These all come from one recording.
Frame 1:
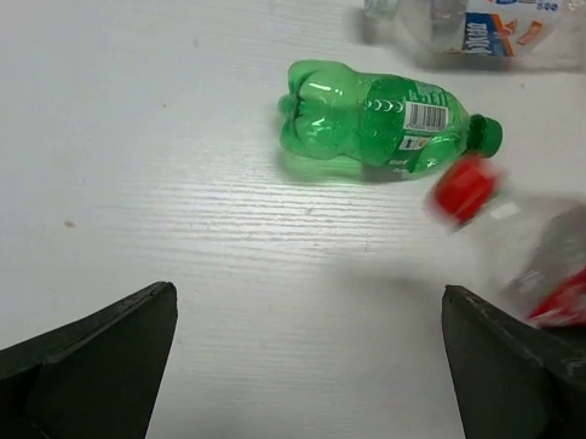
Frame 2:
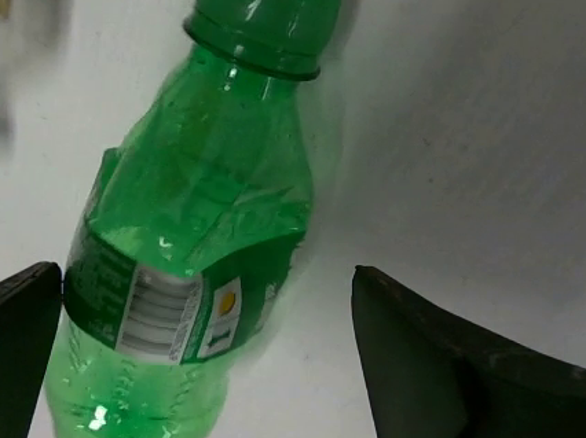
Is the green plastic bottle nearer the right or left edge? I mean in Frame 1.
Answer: right
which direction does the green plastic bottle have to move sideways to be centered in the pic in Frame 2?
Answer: right
